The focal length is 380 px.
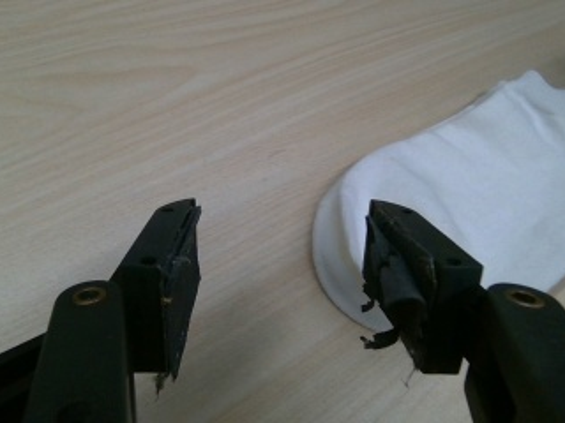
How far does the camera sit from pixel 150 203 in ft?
0.463

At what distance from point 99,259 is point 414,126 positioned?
0.524ft

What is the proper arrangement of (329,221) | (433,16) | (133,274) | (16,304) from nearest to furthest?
(133,274), (16,304), (329,221), (433,16)

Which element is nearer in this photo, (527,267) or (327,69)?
(527,267)

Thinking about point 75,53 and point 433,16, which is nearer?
point 75,53

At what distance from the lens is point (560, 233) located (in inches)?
7.25

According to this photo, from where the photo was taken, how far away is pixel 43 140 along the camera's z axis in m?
0.142

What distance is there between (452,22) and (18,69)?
0.258 metres

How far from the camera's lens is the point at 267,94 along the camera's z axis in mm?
185

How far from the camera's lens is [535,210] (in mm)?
187

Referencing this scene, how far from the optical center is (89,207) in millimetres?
134

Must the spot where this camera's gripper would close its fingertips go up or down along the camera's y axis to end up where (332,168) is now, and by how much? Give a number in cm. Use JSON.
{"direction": "up", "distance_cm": 2.7}

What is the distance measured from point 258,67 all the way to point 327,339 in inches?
5.28

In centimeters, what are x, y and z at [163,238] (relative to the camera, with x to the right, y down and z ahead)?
(-2.6, 0.6, 8.0)

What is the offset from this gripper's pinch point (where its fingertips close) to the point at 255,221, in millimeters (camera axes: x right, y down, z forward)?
(-11, -4, 35)

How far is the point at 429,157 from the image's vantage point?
0.597ft

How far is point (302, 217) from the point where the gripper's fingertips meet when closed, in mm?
42

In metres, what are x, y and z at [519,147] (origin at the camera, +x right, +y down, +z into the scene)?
(0.119, -0.032, 0.202)

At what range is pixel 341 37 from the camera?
223 millimetres

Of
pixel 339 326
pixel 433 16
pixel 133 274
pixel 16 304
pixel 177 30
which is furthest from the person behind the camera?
pixel 433 16

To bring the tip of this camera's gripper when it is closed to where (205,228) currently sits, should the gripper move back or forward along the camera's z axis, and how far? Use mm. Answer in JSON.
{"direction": "forward", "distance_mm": 28}

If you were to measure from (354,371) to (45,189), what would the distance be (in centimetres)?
12.6

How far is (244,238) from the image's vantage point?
0.471ft

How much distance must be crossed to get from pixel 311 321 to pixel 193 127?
9.4 cm

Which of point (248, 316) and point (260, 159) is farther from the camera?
point (260, 159)

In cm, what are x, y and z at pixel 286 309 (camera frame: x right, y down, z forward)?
(0.1, 3.4, 13.4)

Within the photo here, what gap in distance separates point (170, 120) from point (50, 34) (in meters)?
0.075
